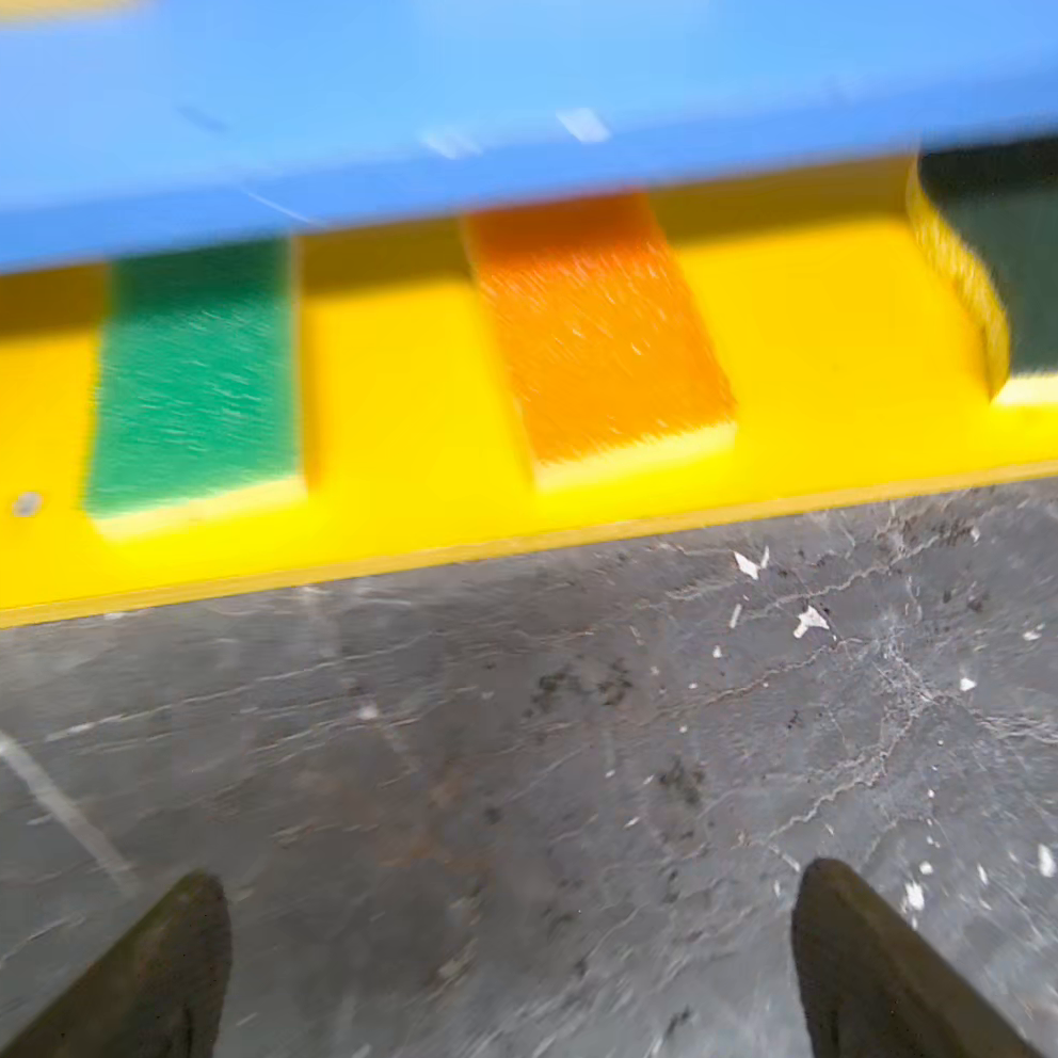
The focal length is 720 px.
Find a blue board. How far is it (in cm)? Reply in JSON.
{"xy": [338, 78], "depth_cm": 12.2}
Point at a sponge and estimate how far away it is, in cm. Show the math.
Position in the image: (196, 406)
Endpoints: (97, 393), (298, 384)
Apparent size = √((298 − 97)² + (393 − 384)²) = 201 px
Actual size ≈ 6.7 cm
Distance = focal length × actual size ÷ apparent size = 720 × 6.7 ÷ 201 = 24.0 cm
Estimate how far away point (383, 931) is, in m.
0.191
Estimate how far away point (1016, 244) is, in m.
0.244
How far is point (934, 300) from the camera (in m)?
0.262
